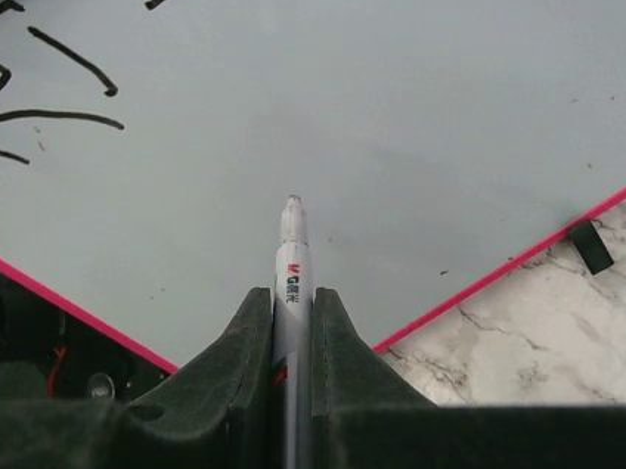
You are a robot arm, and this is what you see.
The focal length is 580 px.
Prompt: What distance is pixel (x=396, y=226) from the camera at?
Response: 29.5 cm.

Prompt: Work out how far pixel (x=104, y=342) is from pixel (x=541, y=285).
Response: 33.6 cm.

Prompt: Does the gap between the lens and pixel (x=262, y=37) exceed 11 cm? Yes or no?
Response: Yes.

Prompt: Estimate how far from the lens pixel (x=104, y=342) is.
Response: 47.1 cm.

